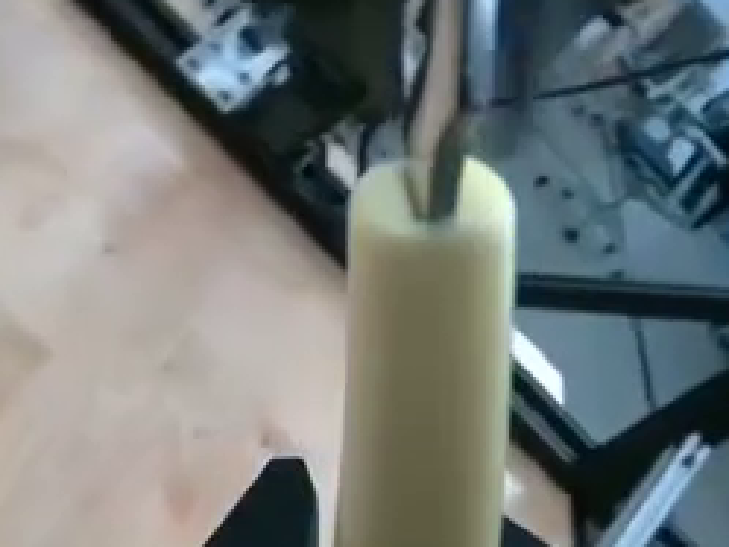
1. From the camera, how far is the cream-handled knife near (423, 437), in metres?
I'd estimate 0.065 metres.
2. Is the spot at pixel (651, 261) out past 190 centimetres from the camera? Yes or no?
yes
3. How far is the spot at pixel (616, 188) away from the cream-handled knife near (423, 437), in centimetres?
They're about 491.9 centimetres apart.
